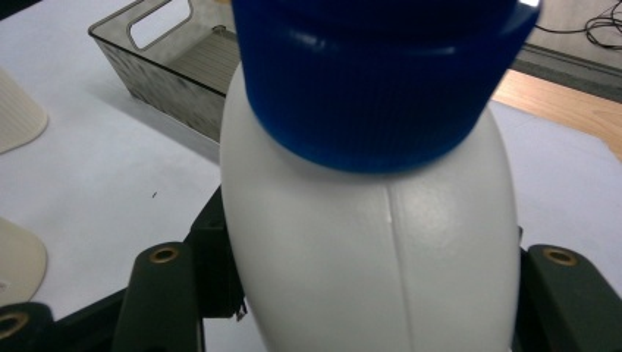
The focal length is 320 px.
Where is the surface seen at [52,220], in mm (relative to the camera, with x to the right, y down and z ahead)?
(-217, 38, 266)

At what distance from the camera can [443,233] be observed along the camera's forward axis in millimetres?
65

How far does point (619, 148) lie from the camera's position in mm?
327

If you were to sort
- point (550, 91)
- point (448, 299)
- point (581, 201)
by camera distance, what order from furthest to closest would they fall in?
point (550, 91) > point (581, 201) > point (448, 299)

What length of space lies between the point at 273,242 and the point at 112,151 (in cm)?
30.2

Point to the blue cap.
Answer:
[374,81]

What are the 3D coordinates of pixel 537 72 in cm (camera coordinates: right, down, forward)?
(95.5, -43.3, 132.9)

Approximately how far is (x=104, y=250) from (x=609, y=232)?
1.327 ft

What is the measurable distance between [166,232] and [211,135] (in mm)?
98

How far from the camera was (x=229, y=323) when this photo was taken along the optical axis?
0.726ft

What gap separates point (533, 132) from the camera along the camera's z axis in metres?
0.315

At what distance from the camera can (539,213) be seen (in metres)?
0.266

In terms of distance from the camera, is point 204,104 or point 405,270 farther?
point 204,104

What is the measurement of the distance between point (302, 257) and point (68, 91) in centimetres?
40.8

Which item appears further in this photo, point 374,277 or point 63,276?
point 63,276

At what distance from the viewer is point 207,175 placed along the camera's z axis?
11.38 inches

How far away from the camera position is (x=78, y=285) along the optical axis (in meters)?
0.236

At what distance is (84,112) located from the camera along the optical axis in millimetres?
334
